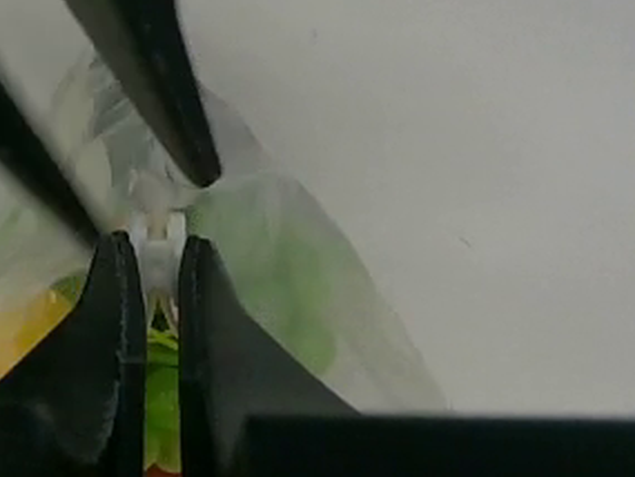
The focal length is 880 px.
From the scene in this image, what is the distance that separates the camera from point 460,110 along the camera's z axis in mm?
461

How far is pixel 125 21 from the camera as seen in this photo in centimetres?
13.6

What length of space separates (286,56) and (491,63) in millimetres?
117

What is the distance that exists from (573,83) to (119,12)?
0.399 m

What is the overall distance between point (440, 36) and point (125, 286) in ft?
1.202

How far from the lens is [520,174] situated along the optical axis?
47.9 centimetres

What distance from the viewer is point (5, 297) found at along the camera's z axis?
13.91 inches

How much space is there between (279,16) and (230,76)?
4.0 cm

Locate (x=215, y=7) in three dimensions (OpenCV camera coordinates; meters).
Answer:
(-0.048, -0.108, 0.400)

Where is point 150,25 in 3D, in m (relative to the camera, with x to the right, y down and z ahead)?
(-0.027, -0.035, 0.138)

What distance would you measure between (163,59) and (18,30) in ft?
0.805

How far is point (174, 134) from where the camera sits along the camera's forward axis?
0.521ft

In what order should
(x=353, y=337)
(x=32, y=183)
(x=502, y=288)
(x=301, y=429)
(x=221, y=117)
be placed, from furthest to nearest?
(x=502, y=288) > (x=353, y=337) > (x=221, y=117) > (x=32, y=183) > (x=301, y=429)

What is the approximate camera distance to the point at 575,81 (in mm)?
494

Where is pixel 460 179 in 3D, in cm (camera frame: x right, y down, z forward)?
(7.1, -3.1, 46.2)

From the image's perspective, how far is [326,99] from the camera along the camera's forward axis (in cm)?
42.7

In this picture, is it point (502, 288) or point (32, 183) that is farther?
point (502, 288)

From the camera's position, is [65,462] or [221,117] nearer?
[65,462]

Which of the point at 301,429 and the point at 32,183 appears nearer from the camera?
the point at 301,429

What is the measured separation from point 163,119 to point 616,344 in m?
0.406

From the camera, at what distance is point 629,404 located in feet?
1.685

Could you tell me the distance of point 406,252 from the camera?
45.0 cm

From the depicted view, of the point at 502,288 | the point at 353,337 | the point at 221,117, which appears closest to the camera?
the point at 221,117
